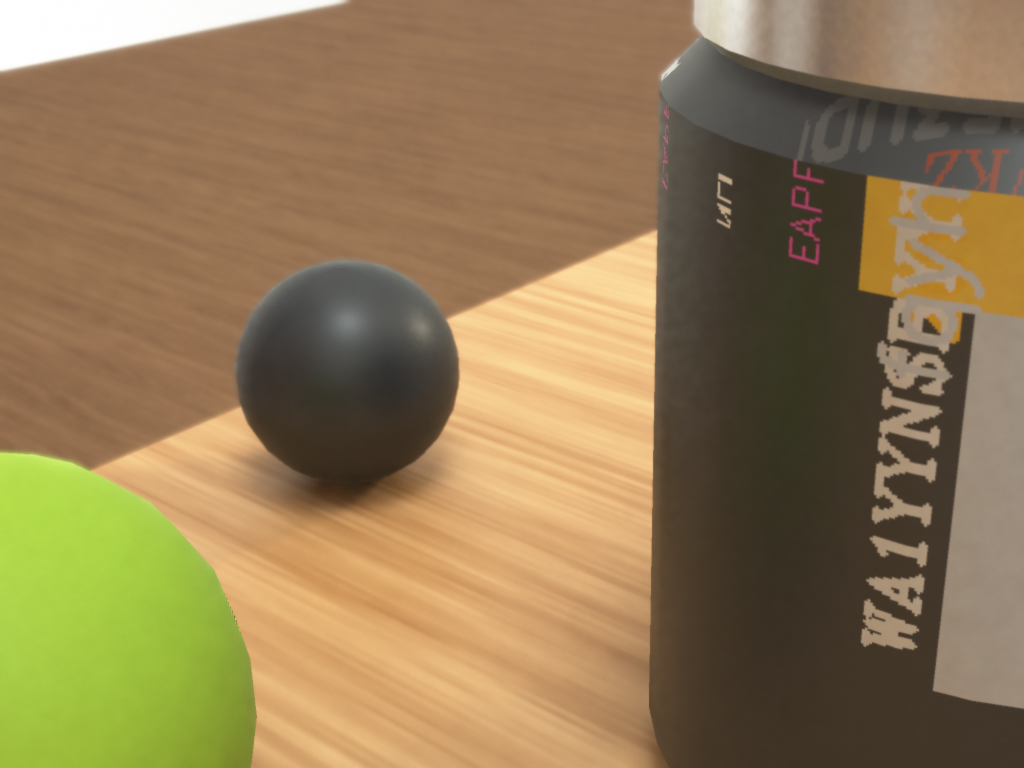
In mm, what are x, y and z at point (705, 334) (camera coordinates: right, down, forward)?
(20, -5, 153)

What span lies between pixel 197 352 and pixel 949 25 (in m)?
2.482

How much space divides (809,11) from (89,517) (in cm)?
8.5

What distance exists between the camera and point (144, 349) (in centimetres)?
255.5

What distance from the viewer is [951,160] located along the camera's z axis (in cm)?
12.6

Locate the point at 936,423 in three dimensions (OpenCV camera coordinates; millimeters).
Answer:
(39, 4, 134)

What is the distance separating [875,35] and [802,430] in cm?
3.8

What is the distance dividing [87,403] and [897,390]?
233.2 cm

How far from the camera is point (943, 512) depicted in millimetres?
137

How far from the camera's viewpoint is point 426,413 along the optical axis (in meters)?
0.252

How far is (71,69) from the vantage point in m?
4.717

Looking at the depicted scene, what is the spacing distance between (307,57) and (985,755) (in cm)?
483.8

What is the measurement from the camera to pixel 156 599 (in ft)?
0.475

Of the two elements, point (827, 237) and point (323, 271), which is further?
point (323, 271)

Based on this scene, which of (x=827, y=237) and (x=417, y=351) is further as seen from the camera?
(x=417, y=351)

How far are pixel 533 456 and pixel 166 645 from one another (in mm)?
138

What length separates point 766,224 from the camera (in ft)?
0.458

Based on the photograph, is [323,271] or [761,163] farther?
[323,271]

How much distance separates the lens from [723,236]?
0.478 ft

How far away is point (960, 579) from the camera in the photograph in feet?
0.454

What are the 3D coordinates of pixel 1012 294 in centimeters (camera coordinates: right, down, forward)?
(4.3, -0.8, 12.6)
